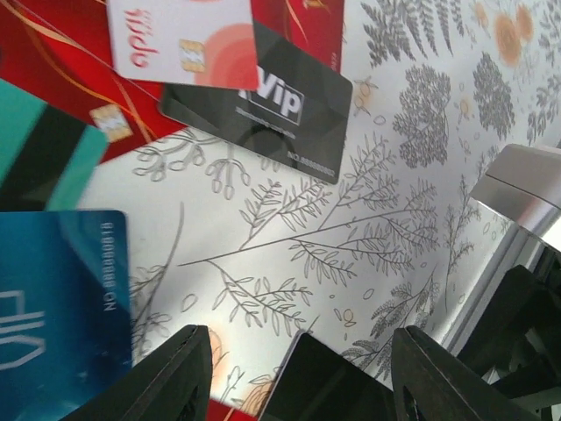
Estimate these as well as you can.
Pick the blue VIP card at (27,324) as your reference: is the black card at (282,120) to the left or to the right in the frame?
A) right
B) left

A

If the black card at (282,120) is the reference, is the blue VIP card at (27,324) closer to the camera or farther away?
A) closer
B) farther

A

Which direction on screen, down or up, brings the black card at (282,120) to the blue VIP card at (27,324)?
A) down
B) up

A

